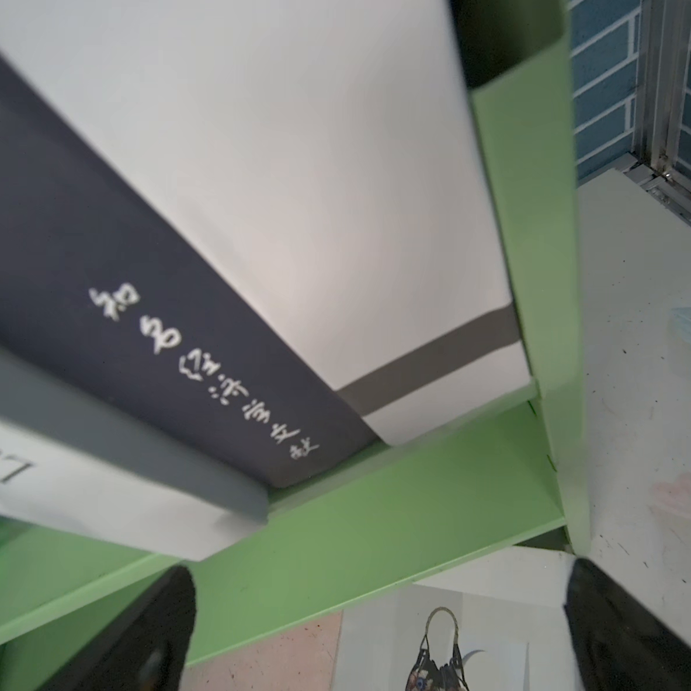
<question>Estimate the distance between the fingertips and the handbag-cover book at column 439, row 633. A rough figure will do. Reply in plain English.</question>
<answer>It measures 10 inches.</answer>
